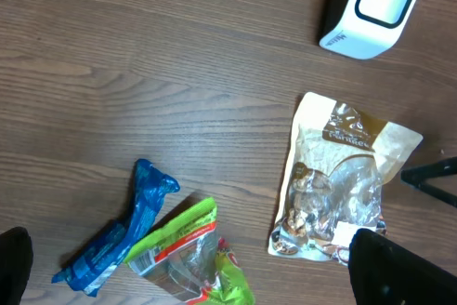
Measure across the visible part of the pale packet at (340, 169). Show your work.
Real span ≈ 23.4 cm
Opposite edges: (306, 258), (363, 112)
Apparent span = √((363 − 306)² + (258 − 112)²) = 157 px
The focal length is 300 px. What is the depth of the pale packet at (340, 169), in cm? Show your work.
Distance from the camera = focal length × real span ÷ apparent span = 300 × 23.4 ÷ 157 = 44.7 cm
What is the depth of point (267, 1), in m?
0.43
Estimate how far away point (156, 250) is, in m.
0.36
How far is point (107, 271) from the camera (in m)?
0.35
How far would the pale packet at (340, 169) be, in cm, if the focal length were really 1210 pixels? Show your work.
Distance from the camera = focal length × real span ÷ apparent span = 1210 × 23.4 ÷ 157 = 180.3 cm
